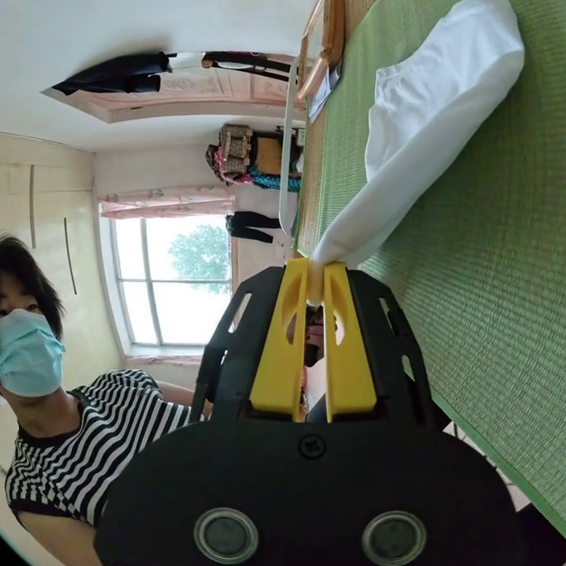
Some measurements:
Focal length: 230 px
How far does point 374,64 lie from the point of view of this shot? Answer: 1.2 ft or so.
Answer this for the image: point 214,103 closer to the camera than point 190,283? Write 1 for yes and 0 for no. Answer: 1
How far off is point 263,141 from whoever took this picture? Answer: It's about 8.2 ft away.
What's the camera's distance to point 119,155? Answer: Approximately 9.4 ft.
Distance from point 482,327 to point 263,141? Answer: It comes to 9.6 ft.
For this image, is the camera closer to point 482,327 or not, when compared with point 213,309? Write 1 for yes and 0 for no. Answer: 1
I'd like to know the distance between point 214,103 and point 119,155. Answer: My estimate is 7.0 ft.
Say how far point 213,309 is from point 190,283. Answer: Roughly 2.2 ft.
